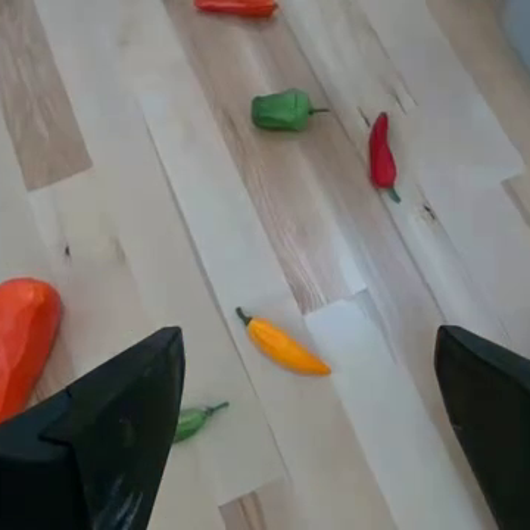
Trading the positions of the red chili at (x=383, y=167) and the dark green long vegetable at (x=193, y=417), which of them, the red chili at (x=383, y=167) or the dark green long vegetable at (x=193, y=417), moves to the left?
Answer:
the red chili
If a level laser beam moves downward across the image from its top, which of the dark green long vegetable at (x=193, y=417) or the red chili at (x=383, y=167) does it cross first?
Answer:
the red chili
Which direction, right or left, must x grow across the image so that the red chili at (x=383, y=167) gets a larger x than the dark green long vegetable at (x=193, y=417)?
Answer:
right
